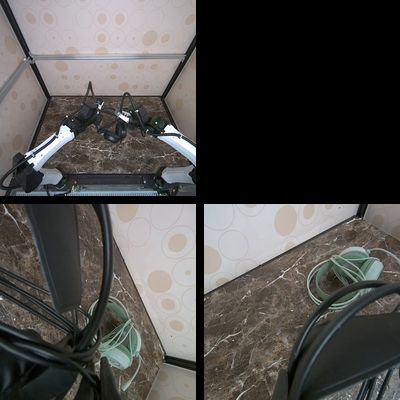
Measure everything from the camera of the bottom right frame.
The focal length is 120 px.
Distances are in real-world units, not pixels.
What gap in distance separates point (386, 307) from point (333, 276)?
196 millimetres

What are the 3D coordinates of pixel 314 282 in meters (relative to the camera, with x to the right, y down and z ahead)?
(0.044, -0.069, 0.472)

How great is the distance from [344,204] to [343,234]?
0.459ft

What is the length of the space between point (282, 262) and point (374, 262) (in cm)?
32.9

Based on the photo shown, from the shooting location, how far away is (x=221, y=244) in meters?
0.411

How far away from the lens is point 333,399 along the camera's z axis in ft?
0.985

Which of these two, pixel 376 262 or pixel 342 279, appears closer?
pixel 376 262

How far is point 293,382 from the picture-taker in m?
0.064

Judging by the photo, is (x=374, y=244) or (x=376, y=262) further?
(x=374, y=244)

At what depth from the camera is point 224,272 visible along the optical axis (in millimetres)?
481

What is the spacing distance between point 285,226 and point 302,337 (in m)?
0.538

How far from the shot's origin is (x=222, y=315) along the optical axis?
0.413 meters

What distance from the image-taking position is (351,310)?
6.7 cm

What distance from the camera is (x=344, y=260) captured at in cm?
39.7

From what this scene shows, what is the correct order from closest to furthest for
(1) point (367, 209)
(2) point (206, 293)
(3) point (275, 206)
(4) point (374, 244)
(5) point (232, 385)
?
(5) point (232, 385) < (3) point (275, 206) < (2) point (206, 293) < (4) point (374, 244) < (1) point (367, 209)

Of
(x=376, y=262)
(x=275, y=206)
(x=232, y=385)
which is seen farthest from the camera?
(x=275, y=206)

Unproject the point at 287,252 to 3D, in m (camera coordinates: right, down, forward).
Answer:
(-0.070, -0.210, 0.565)

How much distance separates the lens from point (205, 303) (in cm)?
43.6

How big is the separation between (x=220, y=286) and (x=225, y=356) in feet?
0.904

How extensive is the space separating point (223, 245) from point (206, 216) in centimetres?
8.9

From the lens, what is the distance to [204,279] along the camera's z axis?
0.447 meters

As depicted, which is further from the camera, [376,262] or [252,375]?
[376,262]

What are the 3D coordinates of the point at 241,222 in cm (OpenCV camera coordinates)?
(-20.5, -24.8, 40.7)
